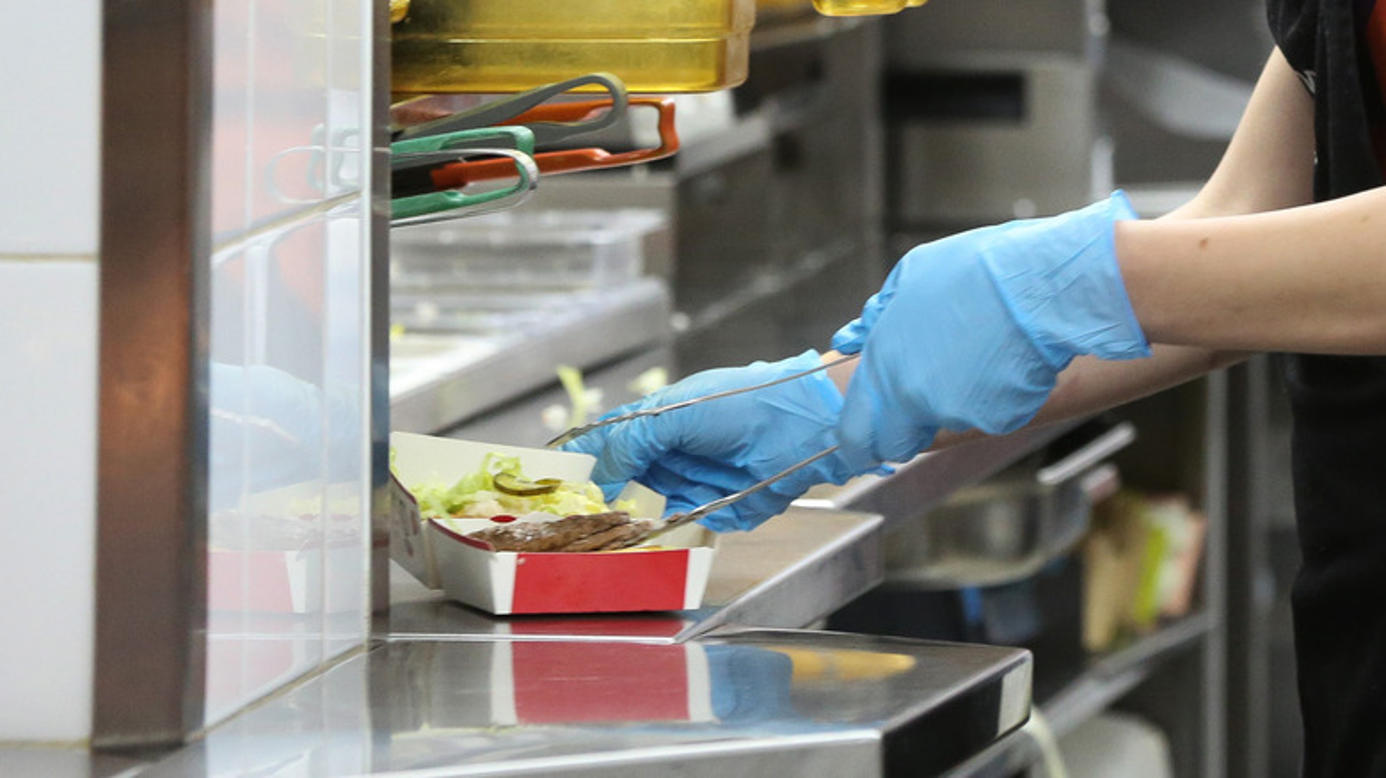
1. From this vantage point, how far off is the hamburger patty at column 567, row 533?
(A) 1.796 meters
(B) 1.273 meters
(B) 1.273 meters
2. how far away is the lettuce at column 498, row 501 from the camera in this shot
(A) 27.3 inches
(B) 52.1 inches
(B) 52.1 inches
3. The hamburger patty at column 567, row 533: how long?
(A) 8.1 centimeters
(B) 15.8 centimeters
(A) 8.1 centimeters
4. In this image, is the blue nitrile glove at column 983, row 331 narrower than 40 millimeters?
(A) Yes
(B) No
(B) No
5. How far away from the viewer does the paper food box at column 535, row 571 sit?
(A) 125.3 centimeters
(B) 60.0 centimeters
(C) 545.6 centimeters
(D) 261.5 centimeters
(A) 125.3 centimeters
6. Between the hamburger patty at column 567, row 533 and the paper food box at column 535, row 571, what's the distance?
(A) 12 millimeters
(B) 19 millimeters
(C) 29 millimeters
(C) 29 millimeters
